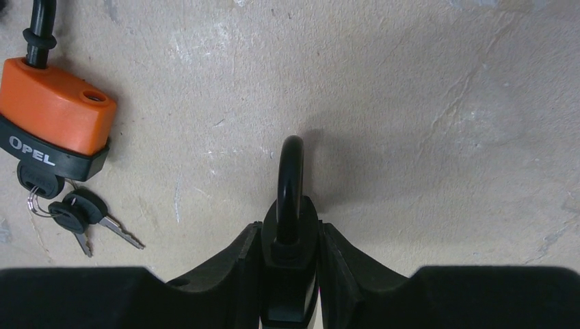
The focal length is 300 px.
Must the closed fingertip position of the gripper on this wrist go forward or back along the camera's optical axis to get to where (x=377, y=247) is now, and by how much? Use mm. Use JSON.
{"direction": "forward", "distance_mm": 23}

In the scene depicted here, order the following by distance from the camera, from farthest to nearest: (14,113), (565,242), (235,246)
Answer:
(565,242) > (14,113) > (235,246)

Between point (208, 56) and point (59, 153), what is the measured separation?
8.2 cm

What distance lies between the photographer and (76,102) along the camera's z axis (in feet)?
0.409

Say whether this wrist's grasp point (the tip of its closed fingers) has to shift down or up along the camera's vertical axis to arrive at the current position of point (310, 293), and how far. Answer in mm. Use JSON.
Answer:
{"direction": "down", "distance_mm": 26}

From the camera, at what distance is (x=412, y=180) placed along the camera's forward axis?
0.146m

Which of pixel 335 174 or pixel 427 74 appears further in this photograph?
pixel 335 174

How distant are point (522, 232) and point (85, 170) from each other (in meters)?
0.222

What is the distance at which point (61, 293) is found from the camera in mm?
33

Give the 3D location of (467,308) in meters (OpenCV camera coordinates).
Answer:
(0.018, 0.015, 0.031)

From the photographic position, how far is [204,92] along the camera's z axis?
13.5cm

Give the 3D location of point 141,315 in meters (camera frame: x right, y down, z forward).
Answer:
(-0.017, 0.016, 0.033)

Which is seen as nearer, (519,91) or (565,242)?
(519,91)

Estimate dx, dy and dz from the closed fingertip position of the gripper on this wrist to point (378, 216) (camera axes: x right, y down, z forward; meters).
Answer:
(0.047, 0.000, 0.011)

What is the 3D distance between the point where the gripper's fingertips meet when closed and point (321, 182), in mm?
25

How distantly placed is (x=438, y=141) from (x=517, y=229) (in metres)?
0.070

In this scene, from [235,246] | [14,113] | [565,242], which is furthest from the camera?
[565,242]

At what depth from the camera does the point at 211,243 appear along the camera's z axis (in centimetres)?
18.6

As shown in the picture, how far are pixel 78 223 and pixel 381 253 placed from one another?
0.589 feet

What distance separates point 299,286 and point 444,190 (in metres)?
0.086

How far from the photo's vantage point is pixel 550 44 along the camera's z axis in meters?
0.109

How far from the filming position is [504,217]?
15.0 centimetres

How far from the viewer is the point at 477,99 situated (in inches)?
4.80

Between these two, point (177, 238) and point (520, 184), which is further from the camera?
point (177, 238)

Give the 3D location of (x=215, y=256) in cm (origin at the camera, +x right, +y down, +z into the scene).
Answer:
(-2.5, 2.8, 9.3)

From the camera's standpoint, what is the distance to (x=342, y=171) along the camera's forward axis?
0.484 ft

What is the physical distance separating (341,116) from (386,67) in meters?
0.027
